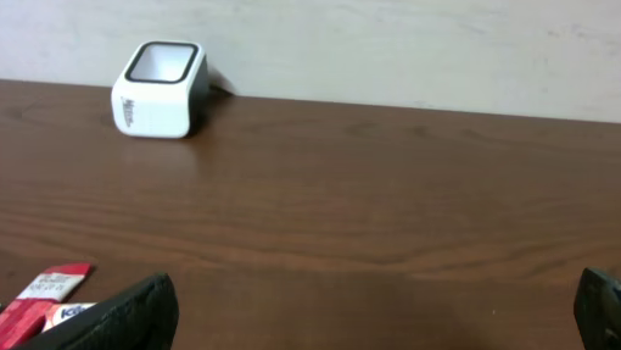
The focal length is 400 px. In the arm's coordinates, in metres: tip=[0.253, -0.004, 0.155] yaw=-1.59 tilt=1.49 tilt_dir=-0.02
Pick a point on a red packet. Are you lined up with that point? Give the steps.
Red packet: at (16, 326)
Spot straight below the gripper: below the picture
Error right in the picture ≈ -0.215 m
Error up in the picture ≈ 0.097 m
Picture right, in the arm's axes = (cos(yaw), sin(yaw)) = (cos(-1.59), sin(-1.59)) = (-0.019, -1.000)
Picture up, in the arm's axes = (-sin(yaw), cos(yaw)) = (1.000, -0.019)
Move = error right × picture right + error up × picture up = -0.215 × (-0.019, -1.000) + 0.097 × (1.000, -0.019) = (0.101, 0.213) m
Target = tip + move = (0.253, -0.004) + (0.101, 0.213) = (0.354, 0.209) m
Distance to move = √(0.101² + 0.213²) = 0.236 m
Lined up (within 0.02 m)? 0.236 ≥ 0.02, so no
